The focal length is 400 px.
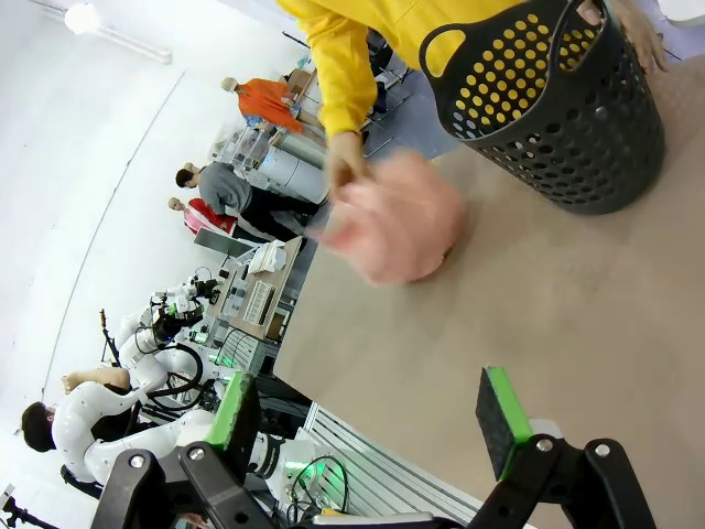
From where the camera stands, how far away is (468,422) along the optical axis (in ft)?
1.60

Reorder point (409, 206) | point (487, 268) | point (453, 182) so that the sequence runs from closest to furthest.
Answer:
point (487, 268)
point (409, 206)
point (453, 182)

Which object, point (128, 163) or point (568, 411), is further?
point (128, 163)

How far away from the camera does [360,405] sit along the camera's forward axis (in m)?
0.72

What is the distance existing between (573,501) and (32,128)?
434.1 centimetres

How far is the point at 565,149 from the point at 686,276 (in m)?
0.18

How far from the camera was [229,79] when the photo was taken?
10.750ft

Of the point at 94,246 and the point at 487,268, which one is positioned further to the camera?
the point at 94,246

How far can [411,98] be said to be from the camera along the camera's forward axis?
355.8 centimetres

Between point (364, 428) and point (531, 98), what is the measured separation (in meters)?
0.60

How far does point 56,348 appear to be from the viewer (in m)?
2.86

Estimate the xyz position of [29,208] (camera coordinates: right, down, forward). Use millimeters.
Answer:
(-2974, -580, 2758)

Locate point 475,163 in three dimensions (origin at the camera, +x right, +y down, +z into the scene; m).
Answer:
(0.230, -0.206, 0.717)

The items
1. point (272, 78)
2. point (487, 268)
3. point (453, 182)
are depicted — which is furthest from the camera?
point (272, 78)

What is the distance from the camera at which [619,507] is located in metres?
0.07

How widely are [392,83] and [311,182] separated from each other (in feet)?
5.00

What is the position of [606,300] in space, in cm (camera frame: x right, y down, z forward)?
(28.1, 3.1, 38.3)

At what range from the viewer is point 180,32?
3.24 m

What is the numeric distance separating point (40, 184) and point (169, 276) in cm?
157.9

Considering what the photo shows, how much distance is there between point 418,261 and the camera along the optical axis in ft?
2.16

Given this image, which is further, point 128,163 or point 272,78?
point 272,78

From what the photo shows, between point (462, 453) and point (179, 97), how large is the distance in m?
4.04

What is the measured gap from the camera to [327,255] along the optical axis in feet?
3.94
